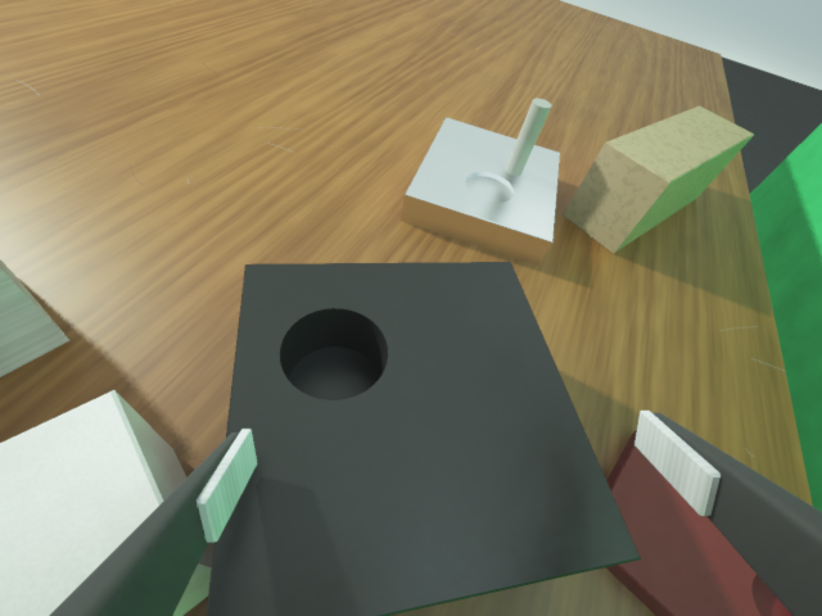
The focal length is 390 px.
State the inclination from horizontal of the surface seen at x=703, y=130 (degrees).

~0°

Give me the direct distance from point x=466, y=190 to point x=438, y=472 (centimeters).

~18.3 centimeters

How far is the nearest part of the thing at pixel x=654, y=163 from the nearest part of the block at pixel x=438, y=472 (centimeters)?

~12.5 centimeters

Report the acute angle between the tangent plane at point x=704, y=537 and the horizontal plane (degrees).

~0°

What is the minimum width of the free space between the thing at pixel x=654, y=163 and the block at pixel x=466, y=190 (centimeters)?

~1.3 centimeters

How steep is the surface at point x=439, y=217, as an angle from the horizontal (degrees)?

~90°

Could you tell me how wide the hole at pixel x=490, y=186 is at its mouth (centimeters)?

~3.2 centimeters

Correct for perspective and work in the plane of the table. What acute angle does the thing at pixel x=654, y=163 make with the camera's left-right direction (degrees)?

~38°

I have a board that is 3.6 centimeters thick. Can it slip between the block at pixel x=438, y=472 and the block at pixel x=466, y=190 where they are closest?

yes

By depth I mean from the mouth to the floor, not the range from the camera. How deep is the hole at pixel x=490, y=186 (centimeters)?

~0.3 centimeters

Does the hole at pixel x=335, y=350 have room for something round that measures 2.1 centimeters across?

yes

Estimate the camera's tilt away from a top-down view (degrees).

~39°

